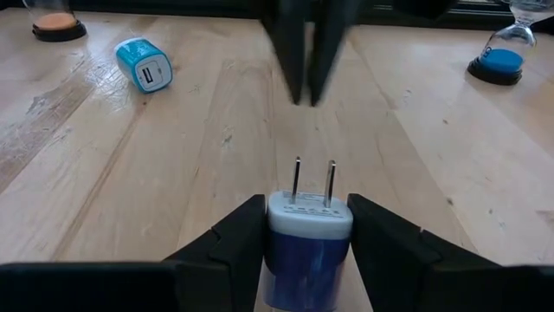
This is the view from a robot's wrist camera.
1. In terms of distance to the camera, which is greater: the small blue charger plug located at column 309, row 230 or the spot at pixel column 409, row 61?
the spot at pixel column 409, row 61
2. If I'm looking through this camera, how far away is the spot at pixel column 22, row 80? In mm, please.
226 millimetres
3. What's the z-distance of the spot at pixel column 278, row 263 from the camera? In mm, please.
92 millimetres
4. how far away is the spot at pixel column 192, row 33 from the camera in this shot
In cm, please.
32.2 centimetres
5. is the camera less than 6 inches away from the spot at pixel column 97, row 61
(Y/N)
N
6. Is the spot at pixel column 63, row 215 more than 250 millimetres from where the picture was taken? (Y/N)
N
